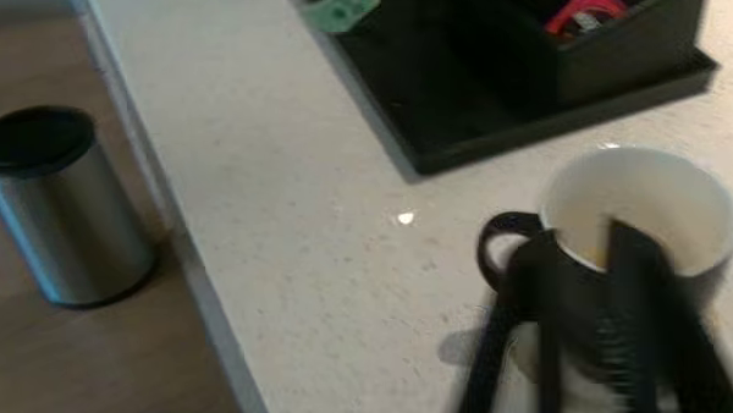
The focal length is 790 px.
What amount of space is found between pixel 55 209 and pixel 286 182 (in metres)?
1.067

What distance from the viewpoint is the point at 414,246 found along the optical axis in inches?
18.82

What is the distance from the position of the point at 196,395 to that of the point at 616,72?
1.097 meters

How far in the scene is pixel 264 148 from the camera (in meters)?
0.562

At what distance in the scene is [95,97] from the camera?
2117mm

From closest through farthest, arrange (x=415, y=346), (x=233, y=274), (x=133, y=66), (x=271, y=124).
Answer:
(x=415, y=346)
(x=233, y=274)
(x=271, y=124)
(x=133, y=66)

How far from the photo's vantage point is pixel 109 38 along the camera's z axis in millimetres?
686

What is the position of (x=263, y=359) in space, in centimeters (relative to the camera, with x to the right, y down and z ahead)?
(-5.3, 8.2, 42.9)

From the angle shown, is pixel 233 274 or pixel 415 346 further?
pixel 233 274

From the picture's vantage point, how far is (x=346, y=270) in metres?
0.469

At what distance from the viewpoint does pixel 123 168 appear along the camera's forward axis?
1.846 m

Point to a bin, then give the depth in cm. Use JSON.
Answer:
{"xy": [60, 204], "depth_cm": 148.7}

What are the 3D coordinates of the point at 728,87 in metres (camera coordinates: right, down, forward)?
(0.266, -0.090, 0.554)

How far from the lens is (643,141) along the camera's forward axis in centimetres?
52.3

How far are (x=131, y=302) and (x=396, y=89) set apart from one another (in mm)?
1154

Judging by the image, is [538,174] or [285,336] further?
[538,174]

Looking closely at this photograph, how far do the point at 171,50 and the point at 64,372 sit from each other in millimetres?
1022

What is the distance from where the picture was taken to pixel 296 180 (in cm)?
53.5

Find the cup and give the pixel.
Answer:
(634,204)

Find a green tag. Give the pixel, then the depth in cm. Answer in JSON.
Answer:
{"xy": [341, 9], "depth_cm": 65.5}
